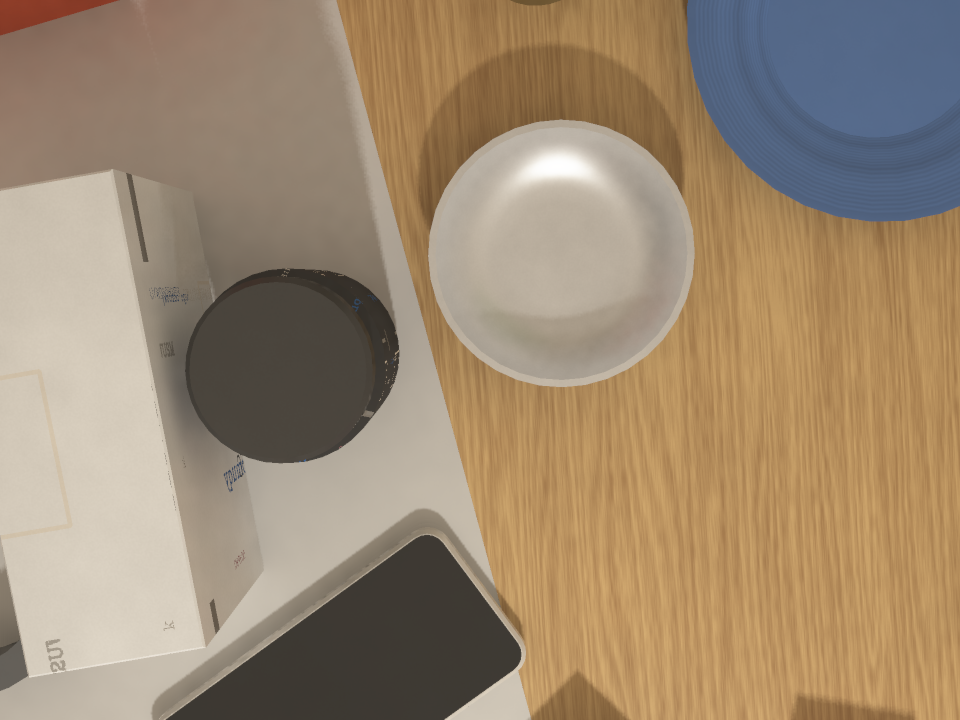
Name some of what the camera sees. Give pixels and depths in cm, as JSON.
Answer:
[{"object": "bowl", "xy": [561, 253], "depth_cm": 48.5}, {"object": "jar", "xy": [291, 364], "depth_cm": 39.6}]

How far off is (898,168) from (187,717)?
383 millimetres

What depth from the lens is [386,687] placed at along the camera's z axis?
49.4cm

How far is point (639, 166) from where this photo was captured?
468 mm

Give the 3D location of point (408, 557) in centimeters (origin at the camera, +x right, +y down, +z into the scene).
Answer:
(-3.1, 8.5, 49.0)

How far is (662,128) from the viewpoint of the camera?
19.08 inches

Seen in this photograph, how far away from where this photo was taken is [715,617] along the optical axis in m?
0.500

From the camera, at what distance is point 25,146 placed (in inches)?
19.13

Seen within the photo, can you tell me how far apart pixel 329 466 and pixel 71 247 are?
0.158 metres

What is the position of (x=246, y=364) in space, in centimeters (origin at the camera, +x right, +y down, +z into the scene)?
(-8.1, 0.2, 39.6)

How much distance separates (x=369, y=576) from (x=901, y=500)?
23.3 centimetres

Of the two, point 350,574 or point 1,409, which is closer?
point 1,409

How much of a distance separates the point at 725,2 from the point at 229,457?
27.7 cm

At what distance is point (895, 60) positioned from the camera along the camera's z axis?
478 millimetres

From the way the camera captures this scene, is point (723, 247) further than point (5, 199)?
Yes

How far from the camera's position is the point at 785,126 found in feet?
1.558

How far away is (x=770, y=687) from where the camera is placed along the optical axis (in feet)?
1.647
